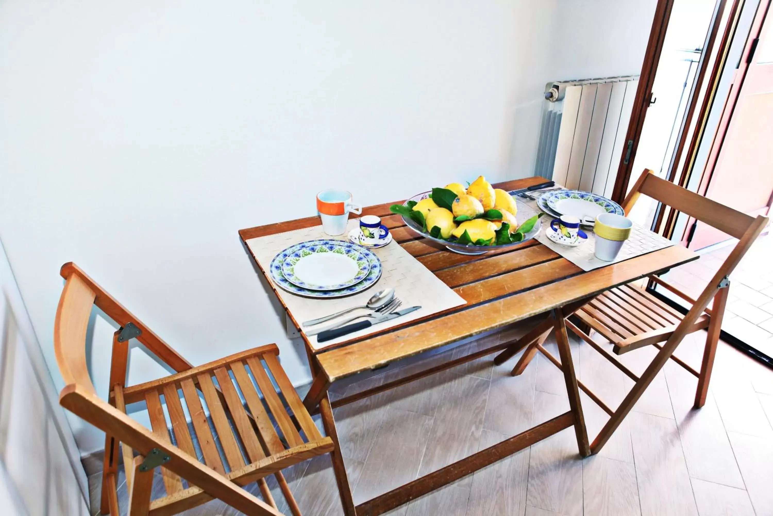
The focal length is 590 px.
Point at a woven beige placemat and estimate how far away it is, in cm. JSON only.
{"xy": [392, 276], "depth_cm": 131.7}
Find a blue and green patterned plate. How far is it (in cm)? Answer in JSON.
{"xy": [326, 293], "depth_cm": 123.6}
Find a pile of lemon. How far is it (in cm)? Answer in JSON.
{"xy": [470, 211], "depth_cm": 135.2}
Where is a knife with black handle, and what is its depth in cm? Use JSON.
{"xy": [361, 325], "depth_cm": 115.5}
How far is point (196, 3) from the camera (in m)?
1.331
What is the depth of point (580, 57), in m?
1.896
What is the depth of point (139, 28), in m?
1.302
